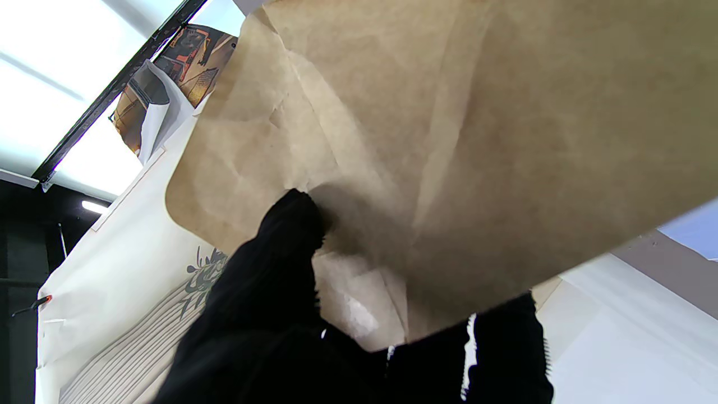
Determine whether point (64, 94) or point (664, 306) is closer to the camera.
point (664, 306)

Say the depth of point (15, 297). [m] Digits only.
2.31

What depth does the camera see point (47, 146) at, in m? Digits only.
3.02

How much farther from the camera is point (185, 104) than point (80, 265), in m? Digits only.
1.73

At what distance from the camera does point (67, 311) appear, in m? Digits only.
0.96

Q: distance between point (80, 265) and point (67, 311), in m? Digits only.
0.16

